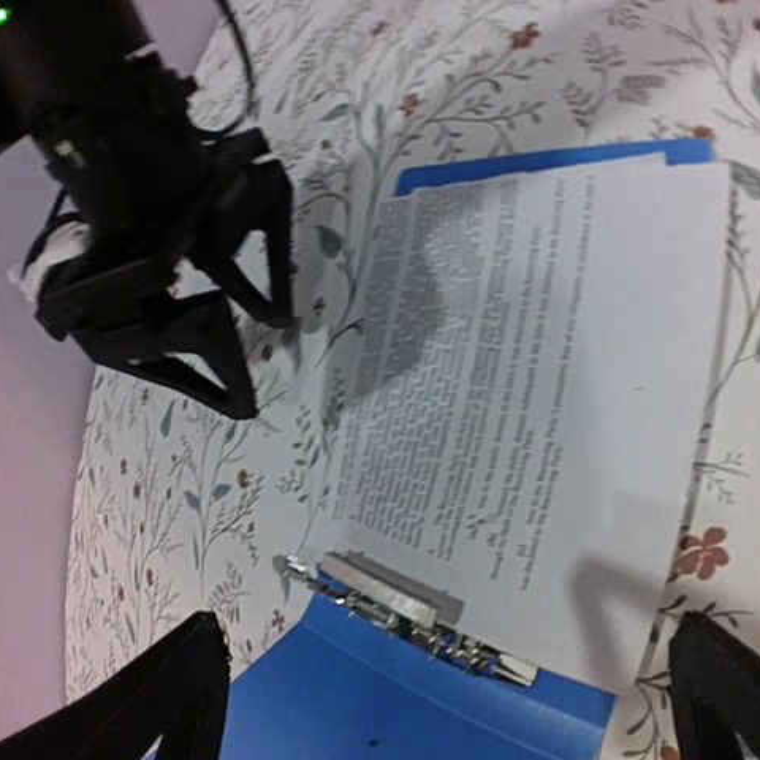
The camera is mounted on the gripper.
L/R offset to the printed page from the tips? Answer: Right: 2.9 centimetres
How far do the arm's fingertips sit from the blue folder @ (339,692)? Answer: 15.6 centimetres
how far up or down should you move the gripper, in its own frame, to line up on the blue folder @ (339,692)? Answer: Down: 13.1 centimetres
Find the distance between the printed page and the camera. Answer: 20.4 centimetres
